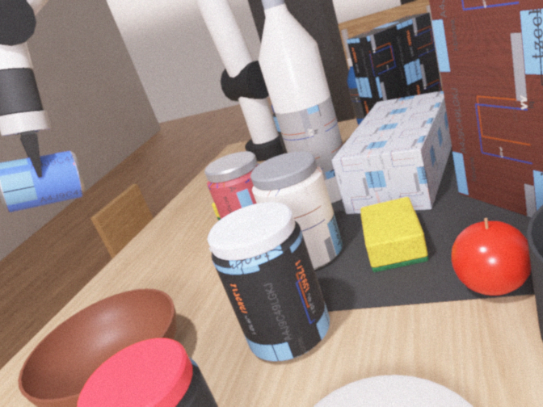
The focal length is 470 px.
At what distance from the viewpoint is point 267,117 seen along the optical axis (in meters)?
1.012

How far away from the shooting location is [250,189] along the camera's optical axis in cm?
63.2

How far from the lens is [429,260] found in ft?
1.714

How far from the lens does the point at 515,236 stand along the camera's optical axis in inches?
16.31

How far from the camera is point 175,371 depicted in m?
0.301

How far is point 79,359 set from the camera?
545 mm

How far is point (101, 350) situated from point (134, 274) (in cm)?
18.3

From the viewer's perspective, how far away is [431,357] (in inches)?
15.79

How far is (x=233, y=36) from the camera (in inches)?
36.74

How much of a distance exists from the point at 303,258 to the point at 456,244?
149 mm

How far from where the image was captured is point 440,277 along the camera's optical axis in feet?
1.608

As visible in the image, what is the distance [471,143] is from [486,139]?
27 millimetres

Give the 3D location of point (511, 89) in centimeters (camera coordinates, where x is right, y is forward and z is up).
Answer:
(25.3, 48.2, 12.1)

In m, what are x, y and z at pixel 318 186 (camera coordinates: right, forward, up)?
(0.055, 0.548, 0.020)

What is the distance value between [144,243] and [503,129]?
0.589m

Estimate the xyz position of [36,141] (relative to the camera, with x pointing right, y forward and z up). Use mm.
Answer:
(-332, 688, 88)
